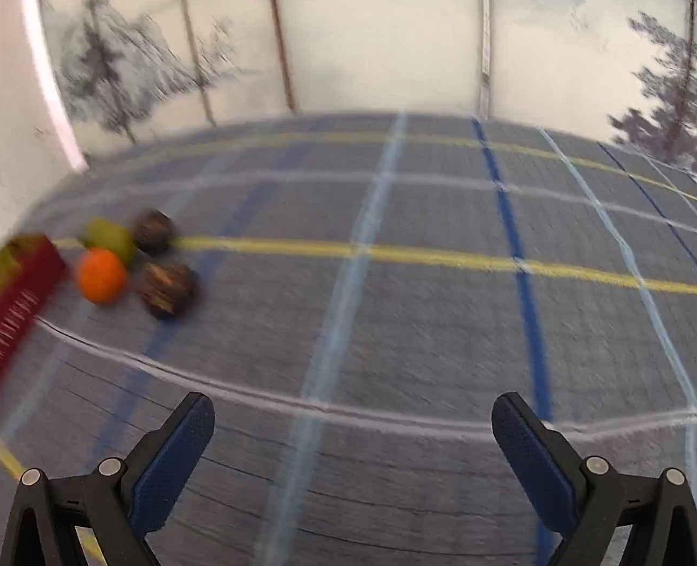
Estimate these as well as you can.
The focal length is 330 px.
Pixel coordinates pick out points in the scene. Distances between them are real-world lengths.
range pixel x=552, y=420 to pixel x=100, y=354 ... 264 millimetres.
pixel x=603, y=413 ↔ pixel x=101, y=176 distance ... 737 millimetres.
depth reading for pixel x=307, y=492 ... 113 millimetres.
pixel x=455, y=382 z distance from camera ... 142 millimetres.
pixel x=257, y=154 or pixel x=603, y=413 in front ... Pixel x=603, y=413.
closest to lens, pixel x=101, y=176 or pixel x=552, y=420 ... Pixel x=552, y=420.
